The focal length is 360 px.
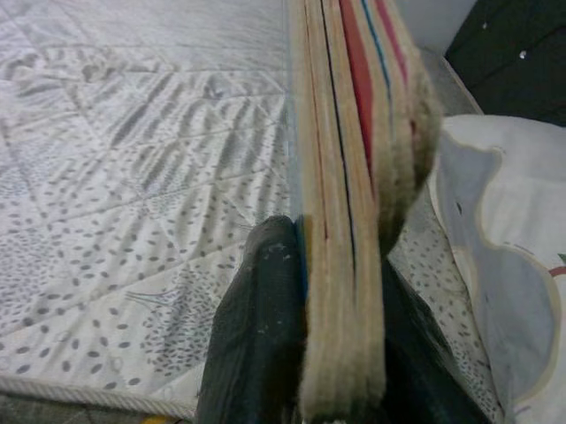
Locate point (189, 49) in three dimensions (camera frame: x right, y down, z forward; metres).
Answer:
(-0.195, -0.336, 0.734)

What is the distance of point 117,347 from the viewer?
0.988 feet

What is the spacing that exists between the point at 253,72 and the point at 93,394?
2.116 ft

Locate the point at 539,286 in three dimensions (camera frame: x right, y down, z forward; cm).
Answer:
(26.2, 7.6, 36.5)

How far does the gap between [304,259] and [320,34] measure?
5.3cm

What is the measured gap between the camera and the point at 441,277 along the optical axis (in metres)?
0.491

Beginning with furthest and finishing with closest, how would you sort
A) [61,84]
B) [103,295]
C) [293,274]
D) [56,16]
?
[56,16], [61,84], [103,295], [293,274]

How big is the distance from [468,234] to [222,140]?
37.7 centimetres

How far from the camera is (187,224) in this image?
0.414 meters

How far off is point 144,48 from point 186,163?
34.4 centimetres

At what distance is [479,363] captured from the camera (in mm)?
408

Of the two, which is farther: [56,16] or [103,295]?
[56,16]

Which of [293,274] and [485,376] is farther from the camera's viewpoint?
[485,376]

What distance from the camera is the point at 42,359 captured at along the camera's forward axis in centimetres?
28.0

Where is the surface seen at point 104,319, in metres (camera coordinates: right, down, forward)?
(-0.158, 0.094, 0.314)

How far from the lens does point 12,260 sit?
12.88 inches

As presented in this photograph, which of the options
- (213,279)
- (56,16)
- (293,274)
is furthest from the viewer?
(56,16)

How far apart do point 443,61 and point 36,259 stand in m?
1.328

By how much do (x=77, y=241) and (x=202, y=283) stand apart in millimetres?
132

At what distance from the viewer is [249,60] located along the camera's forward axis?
78.2 centimetres

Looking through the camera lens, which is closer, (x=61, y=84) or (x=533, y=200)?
(x=533, y=200)

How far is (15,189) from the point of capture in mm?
380

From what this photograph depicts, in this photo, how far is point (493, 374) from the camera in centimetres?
37.4
